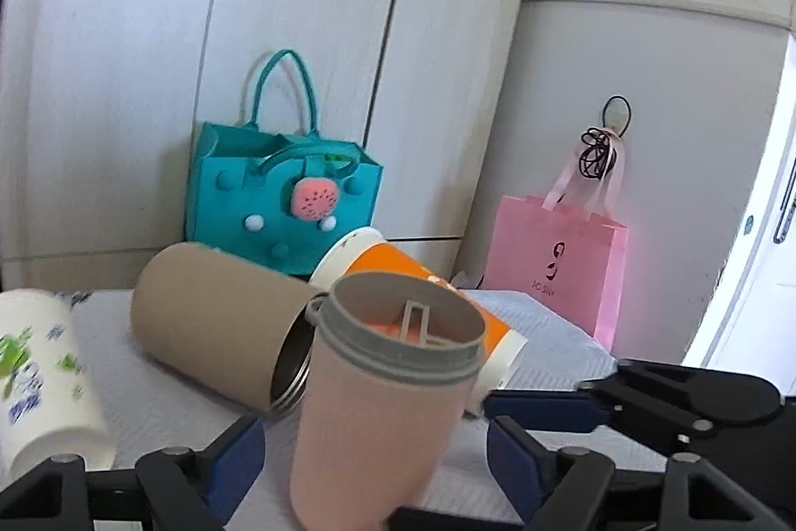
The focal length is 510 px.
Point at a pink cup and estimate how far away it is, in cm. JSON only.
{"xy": [396, 355], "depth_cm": 15.8}
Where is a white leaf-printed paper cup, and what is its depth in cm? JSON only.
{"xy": [20, 351], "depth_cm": 18.3}
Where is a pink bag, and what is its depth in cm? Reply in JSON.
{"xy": [555, 253], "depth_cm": 94.5}
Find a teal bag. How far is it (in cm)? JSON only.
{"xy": [270, 200], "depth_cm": 73.0}
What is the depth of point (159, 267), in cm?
27.0
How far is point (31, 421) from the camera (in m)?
0.166
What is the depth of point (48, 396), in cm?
17.6
